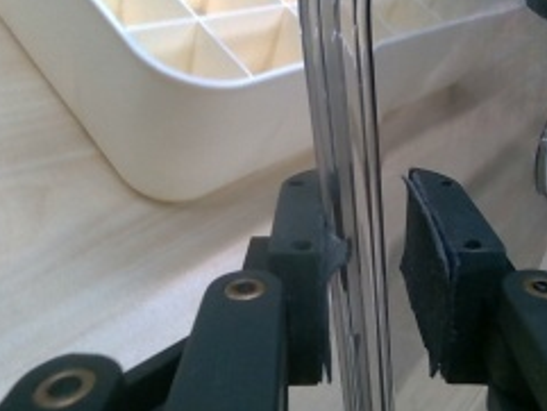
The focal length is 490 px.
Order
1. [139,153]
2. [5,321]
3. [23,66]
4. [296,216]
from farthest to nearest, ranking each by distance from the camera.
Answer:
1. [23,66]
2. [139,153]
3. [5,321]
4. [296,216]

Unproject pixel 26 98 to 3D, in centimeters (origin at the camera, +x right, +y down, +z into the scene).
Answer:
(-11.1, -4.9, 23.2)

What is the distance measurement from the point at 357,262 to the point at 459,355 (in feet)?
0.076

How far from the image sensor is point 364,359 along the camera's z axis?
93mm

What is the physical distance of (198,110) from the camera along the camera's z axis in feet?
0.554

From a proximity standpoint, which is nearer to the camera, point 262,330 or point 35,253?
point 262,330

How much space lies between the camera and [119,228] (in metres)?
0.208

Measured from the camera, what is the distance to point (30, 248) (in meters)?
0.193

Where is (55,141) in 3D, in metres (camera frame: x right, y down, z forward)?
(-0.094, -0.028, 0.223)

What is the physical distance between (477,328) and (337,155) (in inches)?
1.42

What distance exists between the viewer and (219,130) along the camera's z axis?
0.184 meters

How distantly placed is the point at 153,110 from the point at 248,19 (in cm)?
10.2

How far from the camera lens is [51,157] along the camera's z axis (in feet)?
0.714

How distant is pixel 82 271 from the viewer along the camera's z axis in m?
0.194

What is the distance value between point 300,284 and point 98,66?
0.142 meters

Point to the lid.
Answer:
[500, 55]

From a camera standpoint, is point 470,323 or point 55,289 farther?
point 55,289

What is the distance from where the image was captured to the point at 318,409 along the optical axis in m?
0.189
